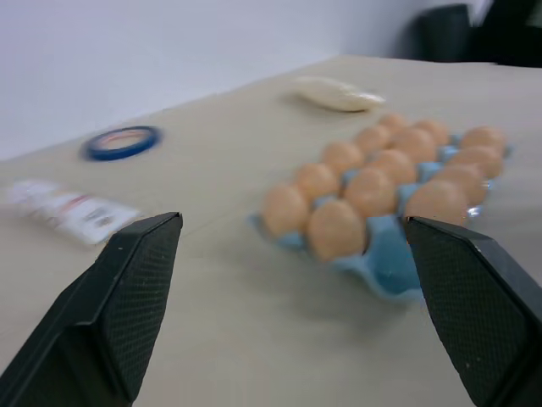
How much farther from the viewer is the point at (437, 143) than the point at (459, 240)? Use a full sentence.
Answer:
The extra depth of the point at (437, 143) over the point at (459, 240) is 25.2 centimeters.
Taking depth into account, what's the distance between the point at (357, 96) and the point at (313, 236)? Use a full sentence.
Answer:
The Euclidean distance from the point at (357, 96) to the point at (313, 236) measures 36.7 centimeters.
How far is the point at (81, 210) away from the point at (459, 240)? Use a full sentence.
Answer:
The point at (459, 240) lies at a distance from the point at (81, 210) of about 33.1 centimeters.
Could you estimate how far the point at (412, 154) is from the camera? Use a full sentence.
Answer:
The estimated depth of the point at (412, 154) from the camera is 30.7 centimeters.
